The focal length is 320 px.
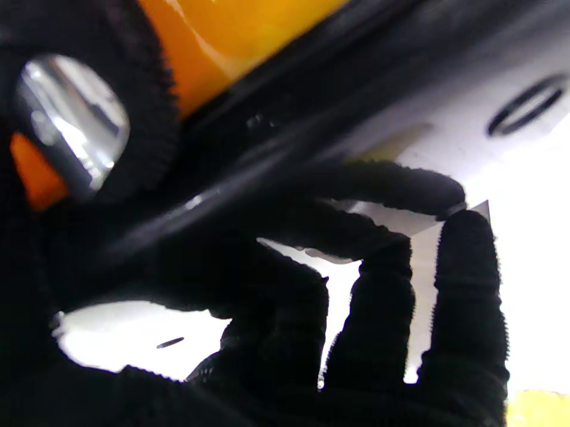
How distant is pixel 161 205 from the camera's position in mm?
66

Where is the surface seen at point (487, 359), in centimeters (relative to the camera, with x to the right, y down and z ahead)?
(5.9, 4.3, 9.6)

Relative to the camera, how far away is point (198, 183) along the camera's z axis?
0.066 meters

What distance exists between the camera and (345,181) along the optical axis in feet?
0.257

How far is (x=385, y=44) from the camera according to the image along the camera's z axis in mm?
60

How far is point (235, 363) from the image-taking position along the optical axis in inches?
3.75

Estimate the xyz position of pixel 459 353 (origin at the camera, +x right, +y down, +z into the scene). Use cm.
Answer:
(5.2, 4.2, 9.8)

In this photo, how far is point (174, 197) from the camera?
0.066 m

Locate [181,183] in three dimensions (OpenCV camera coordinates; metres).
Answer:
(-0.021, -0.006, 0.066)

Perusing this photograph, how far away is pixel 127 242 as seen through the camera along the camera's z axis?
0.066 m

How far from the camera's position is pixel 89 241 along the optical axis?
6.6 centimetres

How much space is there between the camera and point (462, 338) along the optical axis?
10.1 cm
